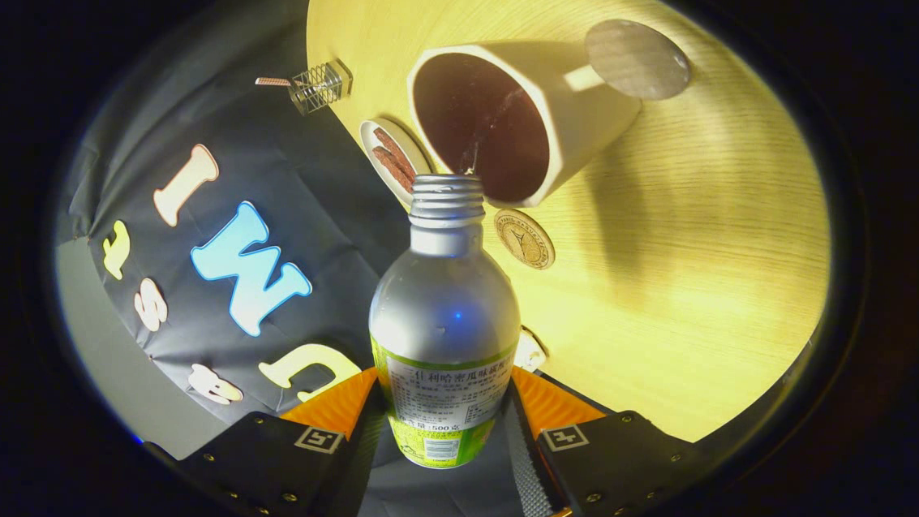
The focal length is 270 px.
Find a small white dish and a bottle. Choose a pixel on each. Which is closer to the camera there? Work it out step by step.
Small white dish: at (369, 124), depth ~ 39.7 cm
Bottle: at (445, 307), depth ~ 8.7 cm
Depths: 8.7 < 39.7
Answer: bottle
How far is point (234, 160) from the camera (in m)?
0.54
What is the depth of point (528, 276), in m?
0.43
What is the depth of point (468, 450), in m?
0.12
